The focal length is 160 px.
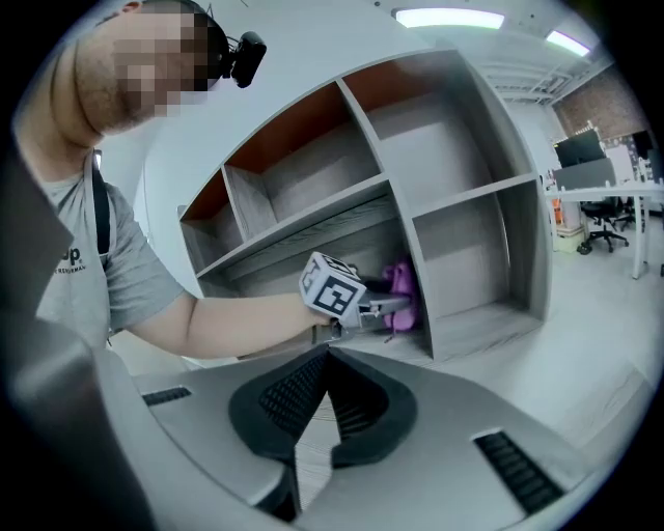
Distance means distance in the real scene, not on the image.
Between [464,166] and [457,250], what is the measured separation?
0.607ft

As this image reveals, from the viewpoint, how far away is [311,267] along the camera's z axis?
221mm

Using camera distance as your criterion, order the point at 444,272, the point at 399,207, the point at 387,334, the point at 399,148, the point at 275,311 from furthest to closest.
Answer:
the point at 387,334 → the point at 444,272 → the point at 399,148 → the point at 275,311 → the point at 399,207

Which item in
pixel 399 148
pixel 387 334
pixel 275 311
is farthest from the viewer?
pixel 387 334

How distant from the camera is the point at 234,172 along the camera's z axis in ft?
1.013

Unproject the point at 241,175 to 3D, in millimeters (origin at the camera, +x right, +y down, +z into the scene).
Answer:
(-227, -220, 326)

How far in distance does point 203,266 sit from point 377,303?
21.94 inches

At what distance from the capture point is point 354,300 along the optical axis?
0.210 meters

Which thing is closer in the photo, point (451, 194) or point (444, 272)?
point (451, 194)

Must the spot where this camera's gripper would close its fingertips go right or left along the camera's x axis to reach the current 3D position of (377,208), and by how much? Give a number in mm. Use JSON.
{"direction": "right", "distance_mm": 100}

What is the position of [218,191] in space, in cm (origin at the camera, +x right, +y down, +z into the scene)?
(-33.1, -21.1, 37.0)

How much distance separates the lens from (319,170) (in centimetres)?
34.7

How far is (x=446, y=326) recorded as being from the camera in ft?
0.968

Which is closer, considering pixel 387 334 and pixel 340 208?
pixel 340 208

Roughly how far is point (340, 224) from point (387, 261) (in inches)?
5.41

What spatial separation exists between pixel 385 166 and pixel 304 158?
25.1cm

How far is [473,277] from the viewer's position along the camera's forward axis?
292mm

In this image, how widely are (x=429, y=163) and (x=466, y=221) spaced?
0.149m

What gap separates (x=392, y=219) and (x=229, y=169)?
39.3cm

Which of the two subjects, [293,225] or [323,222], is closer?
[293,225]

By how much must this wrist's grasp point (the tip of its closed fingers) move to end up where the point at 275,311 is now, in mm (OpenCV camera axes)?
(-87, 25, 135)

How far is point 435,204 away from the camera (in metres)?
0.184

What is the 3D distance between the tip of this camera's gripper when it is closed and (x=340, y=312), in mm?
112

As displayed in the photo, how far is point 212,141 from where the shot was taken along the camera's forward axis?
43.9 centimetres

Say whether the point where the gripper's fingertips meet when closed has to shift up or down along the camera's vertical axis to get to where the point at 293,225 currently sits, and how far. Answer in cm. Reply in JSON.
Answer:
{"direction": "up", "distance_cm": 12.6}

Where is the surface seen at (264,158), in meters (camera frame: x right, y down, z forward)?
(-0.172, -0.266, 0.330)

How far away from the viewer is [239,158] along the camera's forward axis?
288 mm
